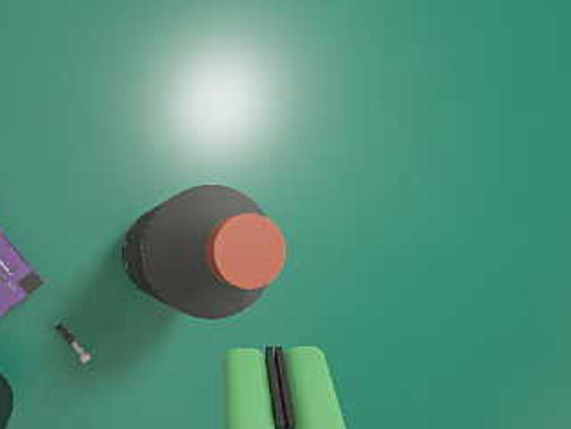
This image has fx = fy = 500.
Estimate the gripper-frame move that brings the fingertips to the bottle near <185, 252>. 3.2 centimetres to the left / 0.1 centimetres up / 7.1 centimetres forward
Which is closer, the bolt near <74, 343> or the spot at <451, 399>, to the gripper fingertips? the bolt near <74, 343>
